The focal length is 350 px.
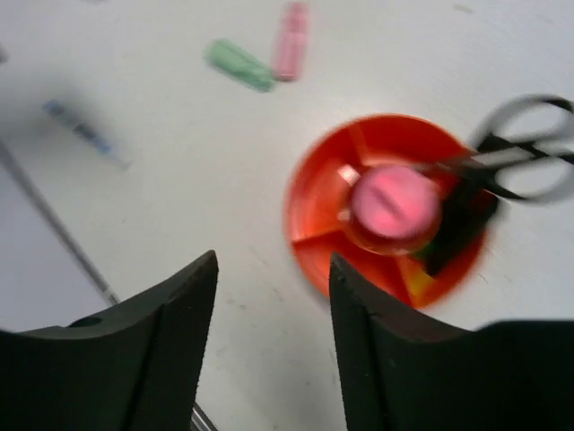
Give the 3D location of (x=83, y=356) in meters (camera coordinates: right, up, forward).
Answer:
(-0.031, -0.020, 0.052)

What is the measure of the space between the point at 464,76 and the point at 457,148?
137mm

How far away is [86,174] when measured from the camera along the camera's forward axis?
1.398ft

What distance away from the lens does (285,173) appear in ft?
1.228

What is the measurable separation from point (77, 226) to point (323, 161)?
31.6 centimetres

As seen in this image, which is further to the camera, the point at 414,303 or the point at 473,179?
the point at 414,303

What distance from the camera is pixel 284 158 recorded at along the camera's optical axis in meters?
0.376

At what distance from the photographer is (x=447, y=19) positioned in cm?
35.7

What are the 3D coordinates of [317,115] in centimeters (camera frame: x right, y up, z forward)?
(3.2, 11.2, 37.4)

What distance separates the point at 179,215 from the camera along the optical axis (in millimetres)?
394

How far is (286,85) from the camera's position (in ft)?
1.259

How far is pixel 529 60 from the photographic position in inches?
13.26

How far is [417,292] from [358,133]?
135 millimetres

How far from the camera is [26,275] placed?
42.6cm

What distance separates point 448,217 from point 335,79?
7.97 inches

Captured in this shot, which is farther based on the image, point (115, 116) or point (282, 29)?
point (115, 116)

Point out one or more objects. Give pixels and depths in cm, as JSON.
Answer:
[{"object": "scissors", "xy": [524, 157], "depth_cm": 22.6}, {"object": "dark marker", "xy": [458, 224], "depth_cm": 24.7}, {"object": "pink marker", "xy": [291, 40], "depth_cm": 38.9}, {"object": "cup", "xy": [308, 224], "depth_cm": 30.2}]

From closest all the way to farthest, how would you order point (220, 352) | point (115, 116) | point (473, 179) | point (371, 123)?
point (473, 179), point (371, 123), point (220, 352), point (115, 116)
